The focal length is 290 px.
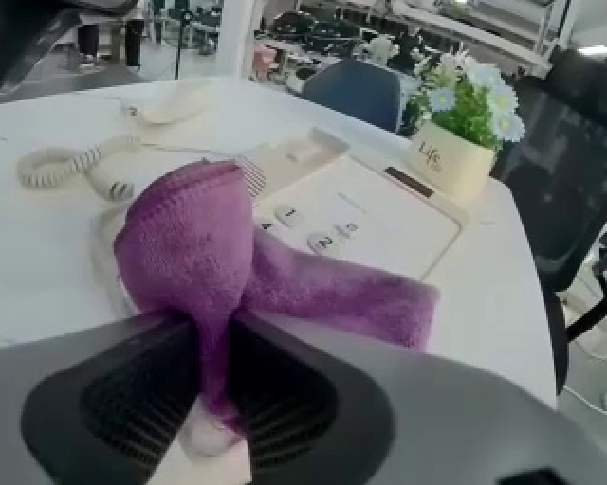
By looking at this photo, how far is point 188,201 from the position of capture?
0.087 meters

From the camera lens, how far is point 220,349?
0.102 meters

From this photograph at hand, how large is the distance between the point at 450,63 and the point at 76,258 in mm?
509

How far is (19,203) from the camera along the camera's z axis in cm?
15.3

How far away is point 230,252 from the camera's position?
0.097 meters

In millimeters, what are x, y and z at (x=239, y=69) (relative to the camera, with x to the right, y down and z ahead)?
(-445, -1350, 1929)

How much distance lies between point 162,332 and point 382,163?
19.9cm

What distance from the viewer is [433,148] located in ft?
1.326

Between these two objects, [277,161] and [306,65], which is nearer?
[277,161]

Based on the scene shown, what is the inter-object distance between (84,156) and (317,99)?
3.633 feet

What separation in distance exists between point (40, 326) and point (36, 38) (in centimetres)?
15.0

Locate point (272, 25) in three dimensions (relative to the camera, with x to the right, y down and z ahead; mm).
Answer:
(-147, -1579, 1723)

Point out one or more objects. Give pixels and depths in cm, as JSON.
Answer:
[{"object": "desk phone", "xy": [365, 218], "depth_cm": 18.7}, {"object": "bunched purple cloth", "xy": [239, 247], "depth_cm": 10.0}]

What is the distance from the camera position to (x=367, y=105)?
108.8 cm

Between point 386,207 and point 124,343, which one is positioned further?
point 386,207

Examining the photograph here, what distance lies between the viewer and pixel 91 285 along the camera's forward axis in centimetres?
14.0

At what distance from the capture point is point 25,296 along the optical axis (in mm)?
115

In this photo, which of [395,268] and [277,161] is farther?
[277,161]
